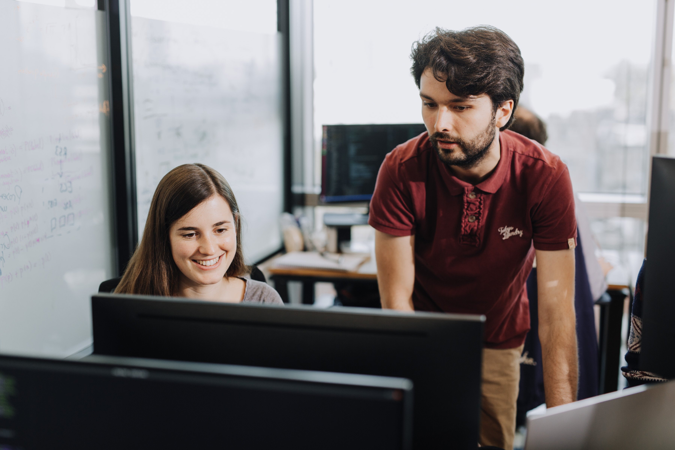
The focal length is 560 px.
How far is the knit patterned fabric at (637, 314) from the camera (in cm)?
123.3
